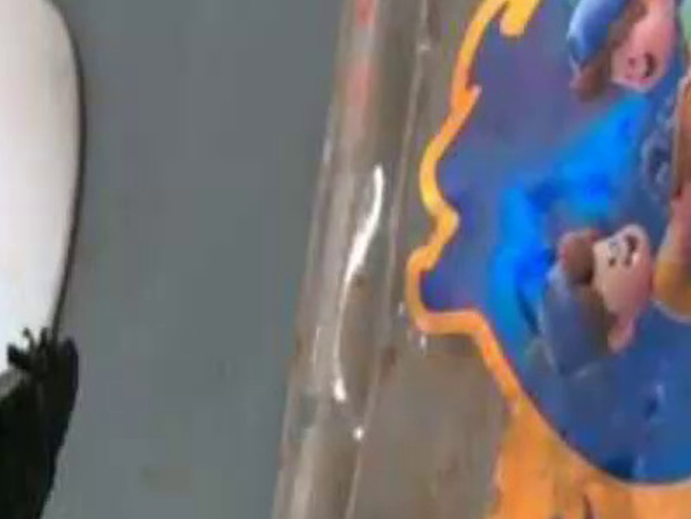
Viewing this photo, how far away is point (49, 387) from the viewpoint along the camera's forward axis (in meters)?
0.113

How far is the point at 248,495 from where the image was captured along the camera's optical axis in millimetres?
182

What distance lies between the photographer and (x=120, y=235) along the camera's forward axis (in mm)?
246

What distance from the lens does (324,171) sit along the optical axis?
0.187m

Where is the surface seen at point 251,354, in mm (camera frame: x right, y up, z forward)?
(-22, -17, 192)

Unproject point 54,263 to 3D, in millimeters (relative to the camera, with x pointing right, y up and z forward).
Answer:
(-94, -2, 275)

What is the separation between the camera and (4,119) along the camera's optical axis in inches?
10.63

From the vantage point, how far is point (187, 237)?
0.725ft

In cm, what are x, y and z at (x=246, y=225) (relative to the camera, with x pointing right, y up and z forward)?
(-2.4, 0.5, 20.4)

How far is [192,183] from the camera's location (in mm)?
225

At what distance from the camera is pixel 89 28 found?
29.9 cm

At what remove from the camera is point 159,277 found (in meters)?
0.225
